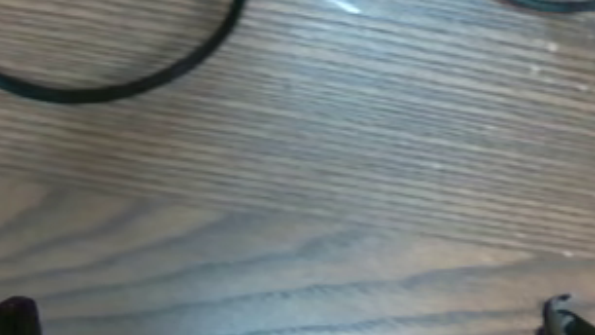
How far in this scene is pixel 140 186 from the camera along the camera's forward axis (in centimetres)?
23.0

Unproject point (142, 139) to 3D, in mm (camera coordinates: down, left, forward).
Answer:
(-10, 56, 227)

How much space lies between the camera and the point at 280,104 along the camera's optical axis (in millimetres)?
229

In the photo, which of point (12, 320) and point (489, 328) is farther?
point (489, 328)

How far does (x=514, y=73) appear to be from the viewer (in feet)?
0.765

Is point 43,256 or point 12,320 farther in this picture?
point 43,256

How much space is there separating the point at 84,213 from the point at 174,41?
0.070m

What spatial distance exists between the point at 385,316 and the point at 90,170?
123mm

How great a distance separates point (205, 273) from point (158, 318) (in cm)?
2.4

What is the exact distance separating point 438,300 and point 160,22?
5.80 inches

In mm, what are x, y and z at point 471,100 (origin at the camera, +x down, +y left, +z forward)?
(-25, -65, 234)

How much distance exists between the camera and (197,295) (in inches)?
9.44

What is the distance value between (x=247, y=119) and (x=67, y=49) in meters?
0.068

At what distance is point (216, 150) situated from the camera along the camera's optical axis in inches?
9.06

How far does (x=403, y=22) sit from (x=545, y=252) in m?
0.105

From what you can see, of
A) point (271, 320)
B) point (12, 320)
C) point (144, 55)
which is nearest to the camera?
point (12, 320)

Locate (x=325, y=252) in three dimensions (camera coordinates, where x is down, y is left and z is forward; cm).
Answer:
(3.1, -1.0, 24.1)

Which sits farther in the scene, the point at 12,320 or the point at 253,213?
the point at 253,213

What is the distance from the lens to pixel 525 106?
0.236 metres

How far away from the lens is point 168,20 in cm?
22.0

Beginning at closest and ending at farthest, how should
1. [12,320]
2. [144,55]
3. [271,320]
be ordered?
1. [12,320]
2. [144,55]
3. [271,320]

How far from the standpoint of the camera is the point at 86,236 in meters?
0.232

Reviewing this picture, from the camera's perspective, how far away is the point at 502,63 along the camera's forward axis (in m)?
0.232
